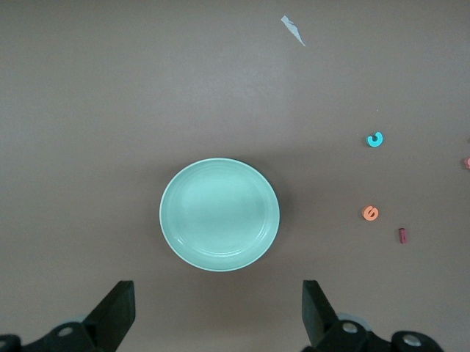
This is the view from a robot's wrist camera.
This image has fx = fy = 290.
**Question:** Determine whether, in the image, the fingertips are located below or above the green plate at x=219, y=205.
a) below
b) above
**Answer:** a

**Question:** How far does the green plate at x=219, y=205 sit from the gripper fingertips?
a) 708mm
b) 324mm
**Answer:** b

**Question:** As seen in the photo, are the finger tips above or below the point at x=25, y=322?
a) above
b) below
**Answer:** a

